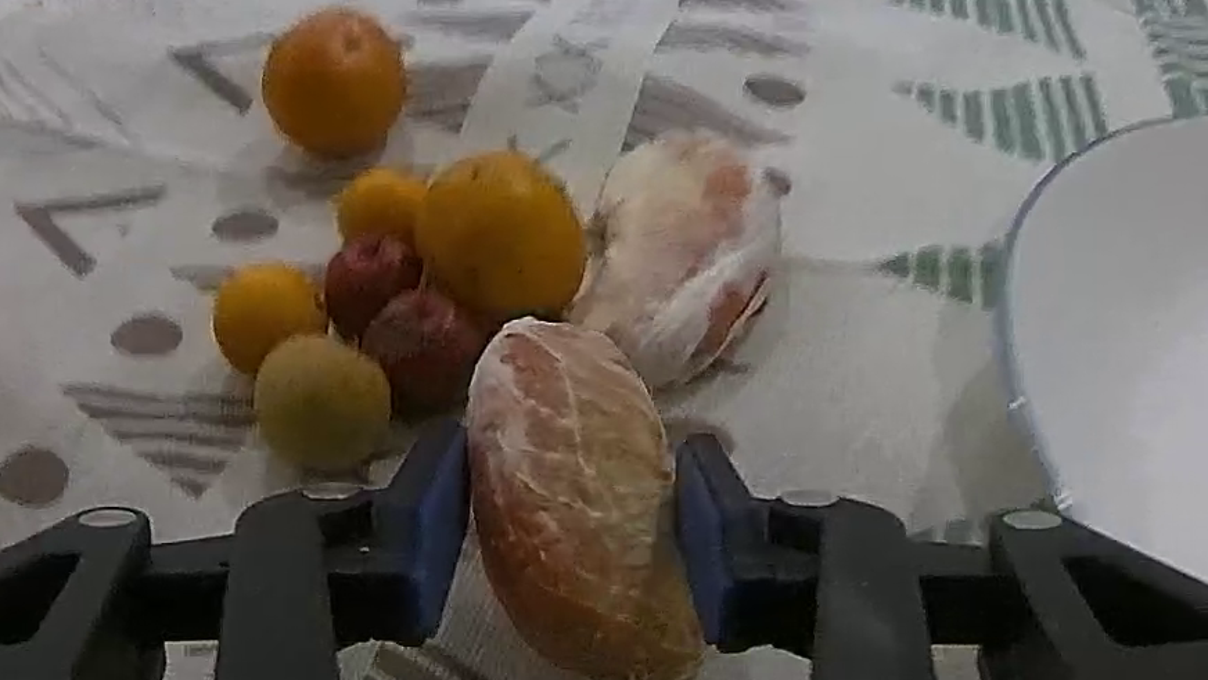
If the peeled pomelo segment tows the lone orange at pixel <333, 81> behind it, which way is the pair heading in the image, left or right?
[A] left
[B] right
-> B
Reading the objects left to right like words in a sentence, does the lone orange at pixel <333, 81> come after or before the peeled pomelo segment?
[A] before
[B] after
-> A
If the yellow-green fruit at pixel <322, 400> and the peeled pomelo segment were lined up directly in front of the lens without changing how far each is from it, which would be at least partly hidden, the yellow-green fruit at pixel <322, 400> or the peeled pomelo segment?
[A] the peeled pomelo segment
[B] the yellow-green fruit
-> B
Scanning the photo from top to bottom, do you reach the peeled pomelo segment after the lone orange at pixel <333, 81>?
[A] no
[B] yes
-> B
If the yellow-green fruit at pixel <322, 400> slid sideways at a constant speed, which way, right or left, would get it out of the photo sooner?
[A] left
[B] right
-> A
A robot ignoring depth compares the image sizes of the peeled pomelo segment and the lone orange at pixel <333, 81>. Would it overestimate or underestimate the true size of the lone orange at pixel <333, 81> relative to the peeled pomelo segment?
[A] overestimate
[B] underestimate
-> B
